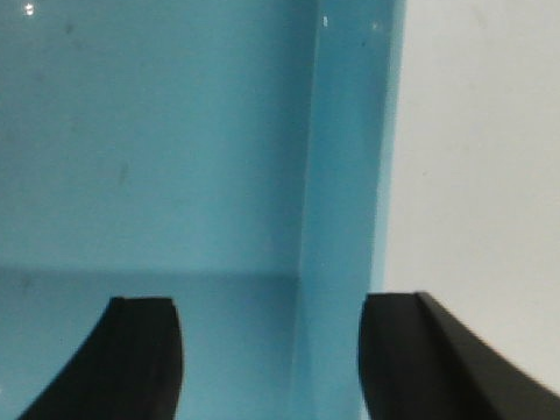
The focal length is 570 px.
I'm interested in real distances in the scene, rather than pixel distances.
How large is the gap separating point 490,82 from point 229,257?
0.504 feet

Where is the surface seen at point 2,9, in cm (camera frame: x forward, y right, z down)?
(24.9, -12.3, -8.9)

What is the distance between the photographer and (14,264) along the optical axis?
0.256 m

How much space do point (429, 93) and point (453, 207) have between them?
0.187 ft

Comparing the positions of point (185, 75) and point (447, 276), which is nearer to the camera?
point (185, 75)

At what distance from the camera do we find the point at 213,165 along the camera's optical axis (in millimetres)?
266

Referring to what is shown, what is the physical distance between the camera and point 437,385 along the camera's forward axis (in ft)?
0.288

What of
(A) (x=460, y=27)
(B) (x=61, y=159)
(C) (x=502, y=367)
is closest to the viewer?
(C) (x=502, y=367)

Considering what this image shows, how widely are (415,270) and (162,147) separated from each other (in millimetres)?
135

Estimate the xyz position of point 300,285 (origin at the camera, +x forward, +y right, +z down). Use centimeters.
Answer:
(27.4, 1.0, 3.6)

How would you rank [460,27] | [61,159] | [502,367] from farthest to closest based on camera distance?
1. [460,27]
2. [61,159]
3. [502,367]

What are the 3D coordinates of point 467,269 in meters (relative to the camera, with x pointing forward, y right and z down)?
(0.287, 0.092, 0.029)

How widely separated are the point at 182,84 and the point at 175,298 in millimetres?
100

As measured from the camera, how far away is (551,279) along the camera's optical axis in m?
0.292

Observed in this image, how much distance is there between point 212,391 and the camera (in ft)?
0.898

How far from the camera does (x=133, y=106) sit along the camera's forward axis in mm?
259

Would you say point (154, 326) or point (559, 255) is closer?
point (154, 326)

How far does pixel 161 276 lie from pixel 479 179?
160 millimetres

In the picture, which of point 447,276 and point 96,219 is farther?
point 447,276

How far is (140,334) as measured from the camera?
0.095m

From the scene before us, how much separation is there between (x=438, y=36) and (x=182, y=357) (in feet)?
0.724

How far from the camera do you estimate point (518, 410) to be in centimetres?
7.5

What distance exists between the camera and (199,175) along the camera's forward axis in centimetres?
26.6
